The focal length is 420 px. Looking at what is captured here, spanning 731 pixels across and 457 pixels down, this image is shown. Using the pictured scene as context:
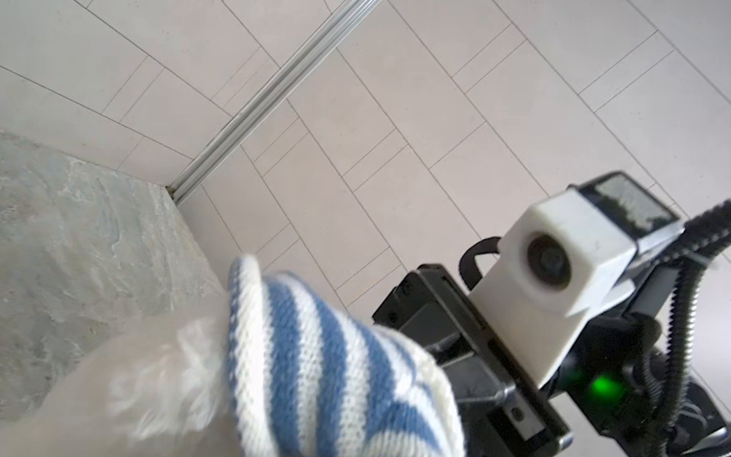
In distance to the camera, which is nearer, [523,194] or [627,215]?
[627,215]

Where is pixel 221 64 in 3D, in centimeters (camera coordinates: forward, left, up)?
(74.7, 26.1, 26.8)

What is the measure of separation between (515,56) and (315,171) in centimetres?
39.1

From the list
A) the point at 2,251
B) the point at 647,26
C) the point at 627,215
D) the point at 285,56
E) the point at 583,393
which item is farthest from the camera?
the point at 285,56

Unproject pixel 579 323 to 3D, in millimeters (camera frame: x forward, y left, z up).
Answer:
(172, -80, -35)

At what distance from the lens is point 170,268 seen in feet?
2.193

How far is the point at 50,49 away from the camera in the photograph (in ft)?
1.731

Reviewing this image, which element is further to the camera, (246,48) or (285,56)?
(285,56)

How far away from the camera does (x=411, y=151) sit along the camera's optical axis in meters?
0.809

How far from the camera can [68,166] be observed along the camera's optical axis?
60.2cm

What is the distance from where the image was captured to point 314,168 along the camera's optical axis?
0.847 metres

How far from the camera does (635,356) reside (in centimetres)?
25.7

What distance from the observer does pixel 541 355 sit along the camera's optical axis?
193 millimetres

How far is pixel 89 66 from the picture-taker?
1.909ft

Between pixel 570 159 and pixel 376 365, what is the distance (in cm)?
73.7

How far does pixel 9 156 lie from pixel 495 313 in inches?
24.60

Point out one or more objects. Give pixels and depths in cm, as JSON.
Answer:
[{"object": "shirt", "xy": [345, 390], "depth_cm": 9.4}]

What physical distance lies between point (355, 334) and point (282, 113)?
2.716 ft
